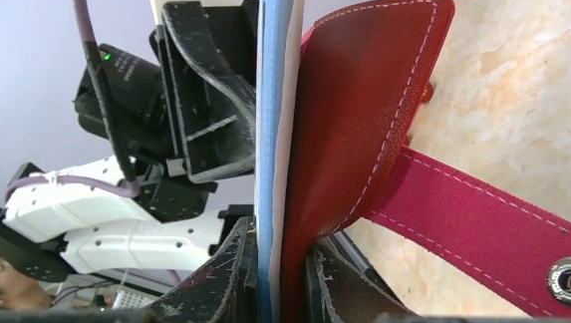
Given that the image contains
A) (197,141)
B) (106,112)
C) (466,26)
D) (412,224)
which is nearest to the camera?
(412,224)

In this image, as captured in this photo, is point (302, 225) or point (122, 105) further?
point (122, 105)

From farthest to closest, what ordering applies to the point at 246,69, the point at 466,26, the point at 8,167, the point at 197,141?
the point at 8,167
the point at 466,26
the point at 246,69
the point at 197,141

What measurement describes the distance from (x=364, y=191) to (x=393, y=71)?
0.032 meters

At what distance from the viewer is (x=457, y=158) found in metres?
0.406

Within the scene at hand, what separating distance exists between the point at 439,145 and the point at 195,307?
0.407 meters

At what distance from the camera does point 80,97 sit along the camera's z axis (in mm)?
307

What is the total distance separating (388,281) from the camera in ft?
1.427

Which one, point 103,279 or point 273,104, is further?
point 103,279

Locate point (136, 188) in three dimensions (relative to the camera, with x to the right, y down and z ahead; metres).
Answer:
(-0.129, 0.024, 0.375)

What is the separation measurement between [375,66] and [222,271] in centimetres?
6.4

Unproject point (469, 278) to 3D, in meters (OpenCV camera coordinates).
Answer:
(0.147, 0.093, 0.338)

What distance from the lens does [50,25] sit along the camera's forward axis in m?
0.672

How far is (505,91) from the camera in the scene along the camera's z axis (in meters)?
0.379

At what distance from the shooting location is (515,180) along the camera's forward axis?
33.1 cm

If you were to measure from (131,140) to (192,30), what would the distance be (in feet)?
0.422

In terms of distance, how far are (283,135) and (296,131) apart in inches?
0.49

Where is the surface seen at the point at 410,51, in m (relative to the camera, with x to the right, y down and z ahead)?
(0.032, -0.028, 0.109)

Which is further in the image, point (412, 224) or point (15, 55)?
point (15, 55)

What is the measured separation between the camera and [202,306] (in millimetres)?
75

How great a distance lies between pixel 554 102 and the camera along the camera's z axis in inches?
12.80

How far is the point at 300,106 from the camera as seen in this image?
116 millimetres

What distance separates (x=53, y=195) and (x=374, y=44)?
1.358ft
